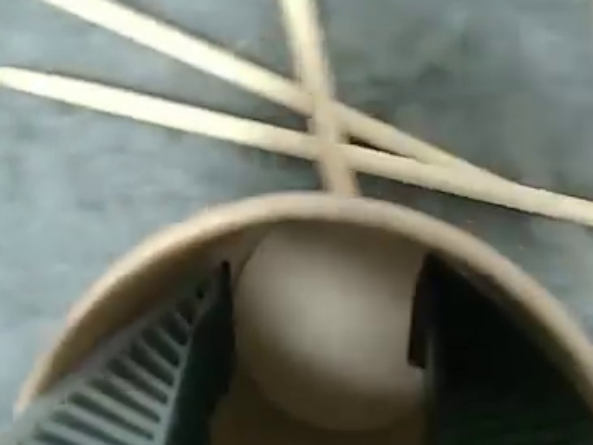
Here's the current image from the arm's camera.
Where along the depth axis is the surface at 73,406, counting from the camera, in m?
about 0.096m
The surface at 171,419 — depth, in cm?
about 9.6cm
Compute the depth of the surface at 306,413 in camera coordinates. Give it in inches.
about 6.5in
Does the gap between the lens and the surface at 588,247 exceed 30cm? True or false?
false
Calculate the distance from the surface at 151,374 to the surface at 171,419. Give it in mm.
about 9mm
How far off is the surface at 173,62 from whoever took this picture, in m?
about 0.155m
